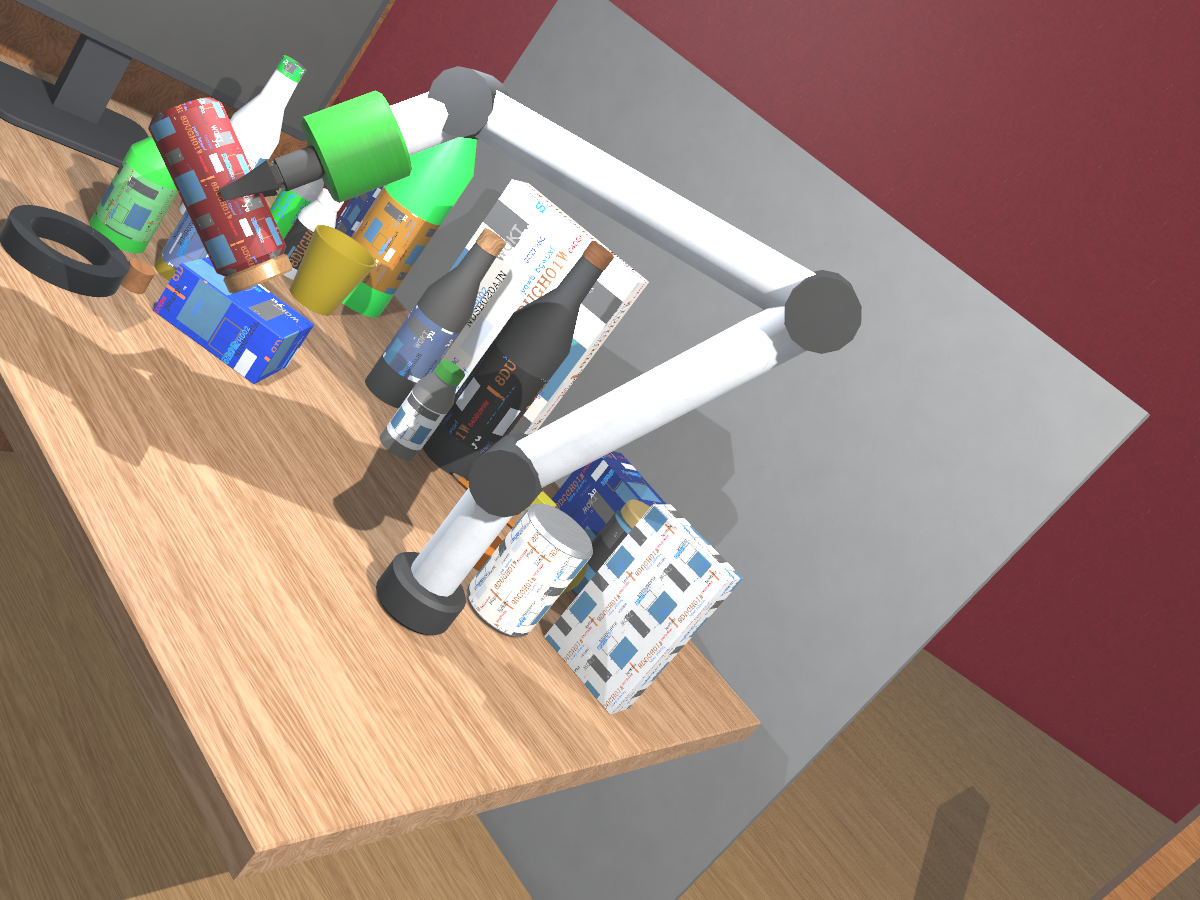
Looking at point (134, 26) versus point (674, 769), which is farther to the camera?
point (674, 769)

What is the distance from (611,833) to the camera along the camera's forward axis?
166.2cm

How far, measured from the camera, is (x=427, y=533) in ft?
3.511

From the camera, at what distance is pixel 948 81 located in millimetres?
3546

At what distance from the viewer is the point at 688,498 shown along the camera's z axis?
164.8cm

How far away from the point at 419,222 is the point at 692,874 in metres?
1.006

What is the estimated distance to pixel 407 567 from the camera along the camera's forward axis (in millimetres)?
922

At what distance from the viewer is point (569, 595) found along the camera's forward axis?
1.159m

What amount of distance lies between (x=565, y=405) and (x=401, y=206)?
513 millimetres

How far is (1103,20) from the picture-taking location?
3.471 metres

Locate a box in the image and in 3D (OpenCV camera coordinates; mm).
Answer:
[233, 320], at (-365, -129, 1074)

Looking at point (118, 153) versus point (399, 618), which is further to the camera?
point (118, 153)

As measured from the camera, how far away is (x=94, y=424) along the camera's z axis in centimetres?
86.6

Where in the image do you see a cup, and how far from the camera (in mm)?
(330,270), 1314 mm

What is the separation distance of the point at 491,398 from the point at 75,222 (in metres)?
0.451

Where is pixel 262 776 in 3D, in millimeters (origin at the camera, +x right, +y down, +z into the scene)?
(-213, 206, 679)

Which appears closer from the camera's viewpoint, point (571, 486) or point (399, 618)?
point (399, 618)

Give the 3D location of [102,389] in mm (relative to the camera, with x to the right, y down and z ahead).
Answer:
(-422, -51, 914)

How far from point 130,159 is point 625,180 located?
0.575 meters
